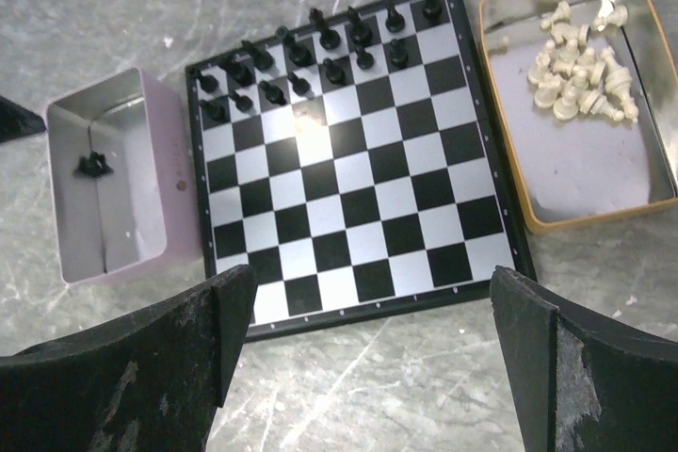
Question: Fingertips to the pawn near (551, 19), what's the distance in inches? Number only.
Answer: 12.3

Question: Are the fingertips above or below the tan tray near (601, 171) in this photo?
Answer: below

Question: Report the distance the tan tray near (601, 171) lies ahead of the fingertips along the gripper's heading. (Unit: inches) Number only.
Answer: 6.3

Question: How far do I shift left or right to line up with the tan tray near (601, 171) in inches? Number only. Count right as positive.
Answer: +6.9

